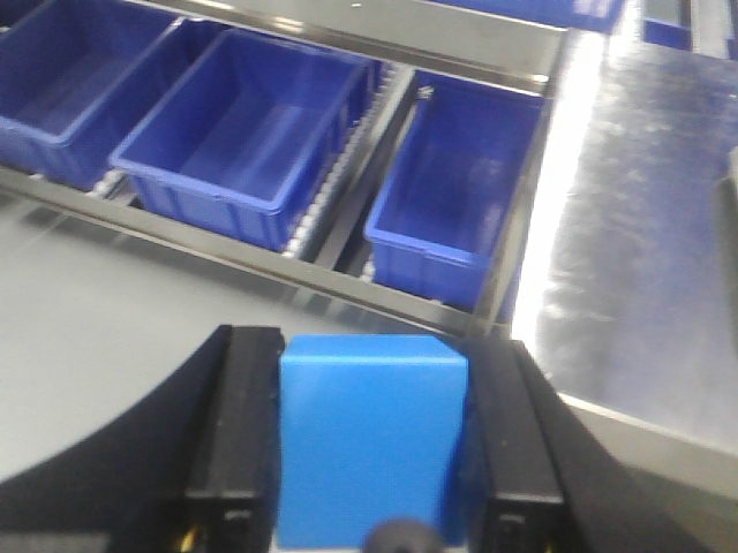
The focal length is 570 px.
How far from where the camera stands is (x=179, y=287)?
1.281 metres

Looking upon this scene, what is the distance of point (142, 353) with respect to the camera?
46.42 inches

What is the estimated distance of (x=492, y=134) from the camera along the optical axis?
120.6cm

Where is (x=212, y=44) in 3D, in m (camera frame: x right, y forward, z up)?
(-0.308, 1.235, 0.447)

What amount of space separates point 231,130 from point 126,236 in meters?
0.372

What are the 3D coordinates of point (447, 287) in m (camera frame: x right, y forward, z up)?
(0.163, 1.006, -0.064)

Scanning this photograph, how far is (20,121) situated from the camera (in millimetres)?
1319

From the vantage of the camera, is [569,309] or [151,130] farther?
[151,130]

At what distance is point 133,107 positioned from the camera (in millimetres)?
1192

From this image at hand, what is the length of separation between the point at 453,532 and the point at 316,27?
0.632m

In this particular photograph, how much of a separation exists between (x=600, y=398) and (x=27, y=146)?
1159 mm

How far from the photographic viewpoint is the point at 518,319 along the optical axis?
344 millimetres

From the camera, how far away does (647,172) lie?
428mm

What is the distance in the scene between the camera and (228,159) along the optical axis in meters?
1.270

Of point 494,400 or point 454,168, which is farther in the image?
point 454,168

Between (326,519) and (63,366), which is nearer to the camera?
(326,519)

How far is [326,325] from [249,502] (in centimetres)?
117.5
